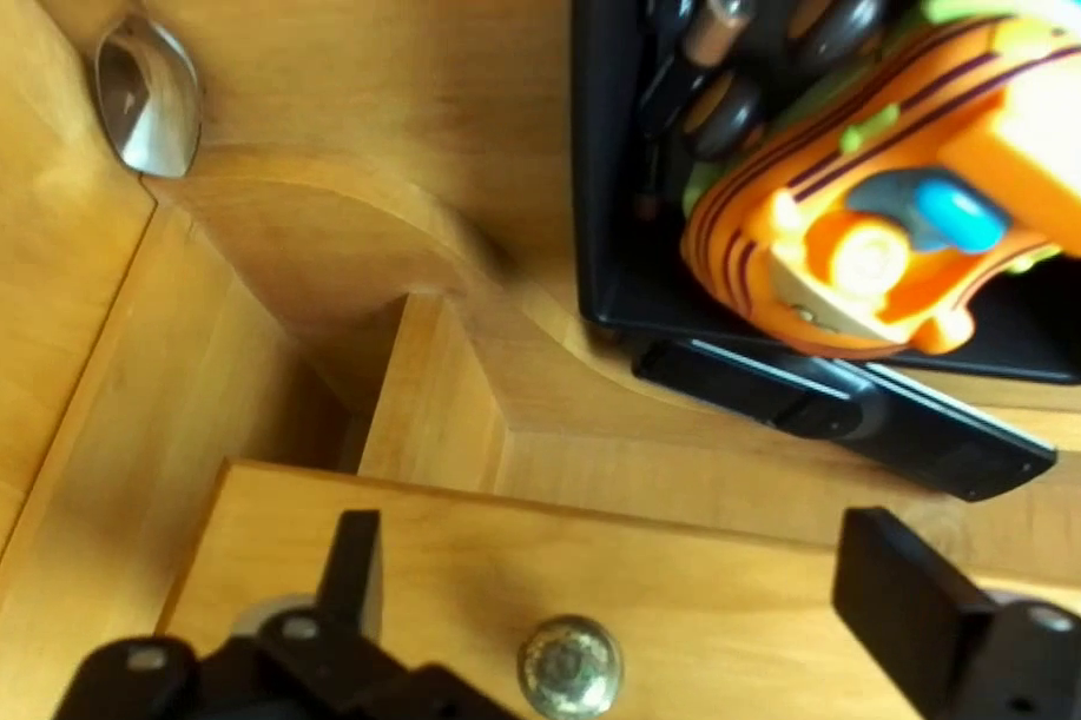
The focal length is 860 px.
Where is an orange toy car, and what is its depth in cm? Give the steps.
Position in the image: (920, 200)
Opposite edges: (853, 68), (1012, 270)
Size in pixels = √((1012 − 853)² + (270 − 68)²) = 257 px
Real size ≈ 6.4 cm
Depth = focal length × real size ÷ size in pixels = 860 × 6.4 ÷ 257 = 21.4 cm
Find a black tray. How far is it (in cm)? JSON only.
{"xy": [595, 271], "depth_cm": 28.7}
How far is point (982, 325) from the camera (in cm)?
27.5
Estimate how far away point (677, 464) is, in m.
0.454
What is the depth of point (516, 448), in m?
0.482
